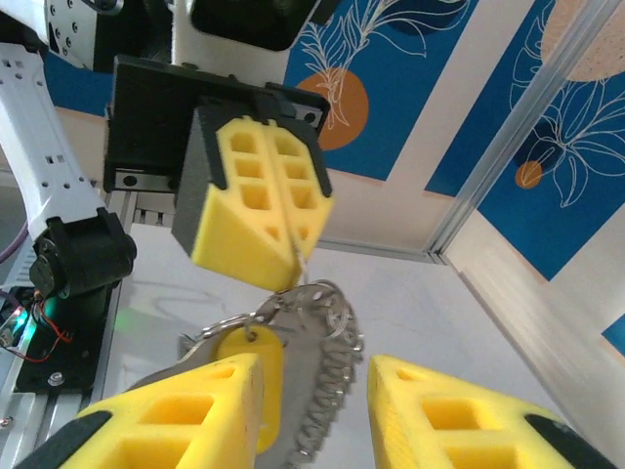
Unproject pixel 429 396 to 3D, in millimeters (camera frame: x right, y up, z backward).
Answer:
(22, -30, -70)

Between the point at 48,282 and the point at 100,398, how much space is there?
0.134 m

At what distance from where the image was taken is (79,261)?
1.201 feet

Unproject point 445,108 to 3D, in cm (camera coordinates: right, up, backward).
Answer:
(27.4, 25.4, -77.3)

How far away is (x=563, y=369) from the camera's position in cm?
69.7

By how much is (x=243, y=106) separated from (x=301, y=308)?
0.279ft

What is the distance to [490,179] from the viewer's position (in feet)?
2.914

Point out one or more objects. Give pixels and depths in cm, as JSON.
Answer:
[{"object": "yellow tag", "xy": [272, 377], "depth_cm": 13.1}]

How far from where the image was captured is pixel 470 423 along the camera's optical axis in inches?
2.76

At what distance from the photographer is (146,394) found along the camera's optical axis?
70 mm

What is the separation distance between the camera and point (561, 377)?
0.700 metres

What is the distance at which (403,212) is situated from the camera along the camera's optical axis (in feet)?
3.040

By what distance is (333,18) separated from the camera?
0.615m

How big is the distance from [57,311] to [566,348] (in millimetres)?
809

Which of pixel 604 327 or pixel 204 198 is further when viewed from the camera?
pixel 604 327

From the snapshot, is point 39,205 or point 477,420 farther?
point 39,205

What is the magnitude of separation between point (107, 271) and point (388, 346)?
1.425ft

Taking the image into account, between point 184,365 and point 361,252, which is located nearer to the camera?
point 184,365
